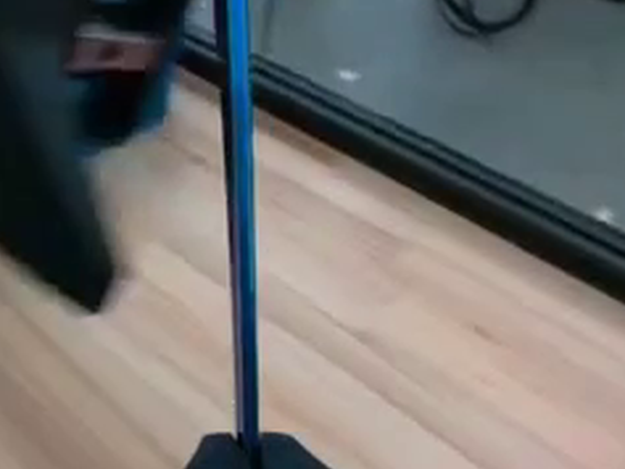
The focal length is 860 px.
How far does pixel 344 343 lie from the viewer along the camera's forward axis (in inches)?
16.73

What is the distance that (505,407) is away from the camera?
401 millimetres

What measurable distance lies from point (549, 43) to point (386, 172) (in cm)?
190.4

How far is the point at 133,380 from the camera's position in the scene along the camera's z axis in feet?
1.31

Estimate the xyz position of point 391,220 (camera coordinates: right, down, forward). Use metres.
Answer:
(0.042, -0.007, 0.498)

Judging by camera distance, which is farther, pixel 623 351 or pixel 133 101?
pixel 623 351

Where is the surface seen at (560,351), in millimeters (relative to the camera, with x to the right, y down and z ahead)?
(117, 57, 429)

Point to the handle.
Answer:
(241, 428)

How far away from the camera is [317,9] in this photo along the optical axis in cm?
243.8

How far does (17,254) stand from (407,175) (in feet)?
1.25

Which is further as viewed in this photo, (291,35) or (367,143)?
(291,35)

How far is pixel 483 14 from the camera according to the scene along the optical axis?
93.73 inches

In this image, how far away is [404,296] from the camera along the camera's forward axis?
1.485 ft

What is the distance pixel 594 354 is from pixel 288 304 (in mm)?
148

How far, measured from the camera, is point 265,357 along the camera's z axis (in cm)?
41.7

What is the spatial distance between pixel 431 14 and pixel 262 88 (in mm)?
1944

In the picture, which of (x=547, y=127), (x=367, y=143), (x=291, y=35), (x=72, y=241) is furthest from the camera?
(x=291, y=35)

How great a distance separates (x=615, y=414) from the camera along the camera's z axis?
0.40 metres
